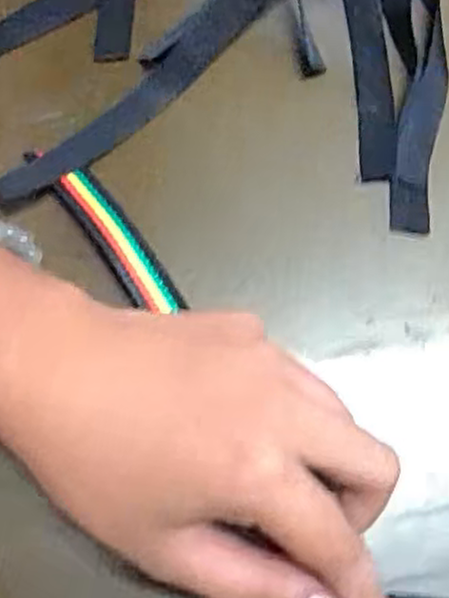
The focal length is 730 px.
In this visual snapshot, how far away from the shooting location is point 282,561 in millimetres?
256

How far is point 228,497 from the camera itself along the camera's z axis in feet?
0.76

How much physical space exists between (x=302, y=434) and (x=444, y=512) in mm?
77

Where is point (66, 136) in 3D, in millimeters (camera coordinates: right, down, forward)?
(-69, -72, 321)

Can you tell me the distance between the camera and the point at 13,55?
32.8 centimetres

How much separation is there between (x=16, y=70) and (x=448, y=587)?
0.887 ft

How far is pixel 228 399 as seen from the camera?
230mm

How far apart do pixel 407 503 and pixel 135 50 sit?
8.70 inches

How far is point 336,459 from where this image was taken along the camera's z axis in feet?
0.80

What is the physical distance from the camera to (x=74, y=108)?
1.070ft

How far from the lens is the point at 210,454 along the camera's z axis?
0.23m

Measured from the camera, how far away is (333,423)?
245 mm

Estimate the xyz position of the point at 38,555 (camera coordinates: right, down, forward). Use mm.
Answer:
(-63, 85, 287)

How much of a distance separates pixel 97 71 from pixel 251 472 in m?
0.20

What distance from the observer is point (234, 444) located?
0.746 feet

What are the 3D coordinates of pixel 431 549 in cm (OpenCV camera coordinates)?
(7.4, 8.5, 27.5)
